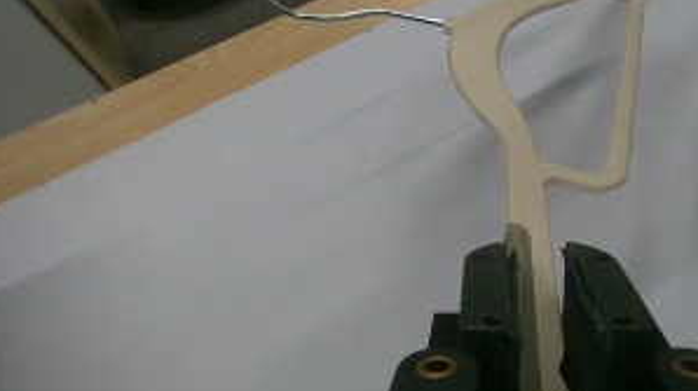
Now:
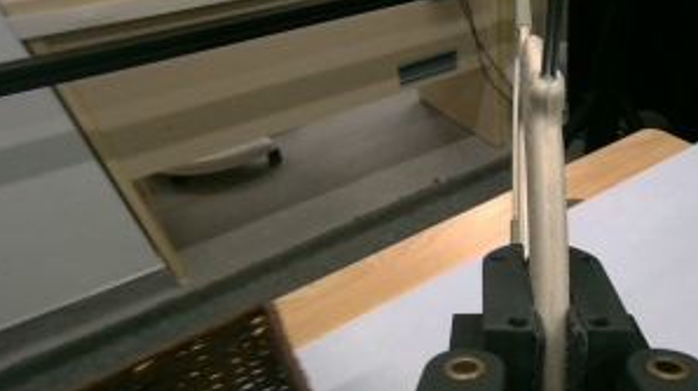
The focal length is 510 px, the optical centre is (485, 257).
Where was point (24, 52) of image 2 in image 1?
out of view
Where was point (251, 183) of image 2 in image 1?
[222, 5]
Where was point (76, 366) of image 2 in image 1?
hidden
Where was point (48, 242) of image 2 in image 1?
out of view
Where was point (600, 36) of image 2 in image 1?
out of view
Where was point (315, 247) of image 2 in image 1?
hidden
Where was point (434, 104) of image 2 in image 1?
out of view
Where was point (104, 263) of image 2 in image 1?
[44, 101]
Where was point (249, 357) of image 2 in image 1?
out of view
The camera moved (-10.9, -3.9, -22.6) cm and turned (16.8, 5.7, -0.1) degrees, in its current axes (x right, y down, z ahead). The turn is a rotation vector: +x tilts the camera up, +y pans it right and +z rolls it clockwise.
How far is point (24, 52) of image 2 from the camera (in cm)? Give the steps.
Match in image 1: out of view, so can't triangulate
Estimated depth ≈ 99.6 cm
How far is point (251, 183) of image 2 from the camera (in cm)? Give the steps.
Match in image 1: (222, 5)
Lens distortion: small
Corrected for the turn = (222, 5) rotated by (-16.8, -5.7, 0.1) degrees = (183, 163)
Disparity in x = 183 - 251 = -68 px
Pixels from centre = 183 - 485 = -302 px
Depth = (focal length · move right - pixels from centre · move ahead) / disparity = (510 · (-10.9) - (-302) · (-22.6)) / (-68) = (-5559 - 6825.2) / (-68) = -12384.2 / (-68) = 182.1 cm
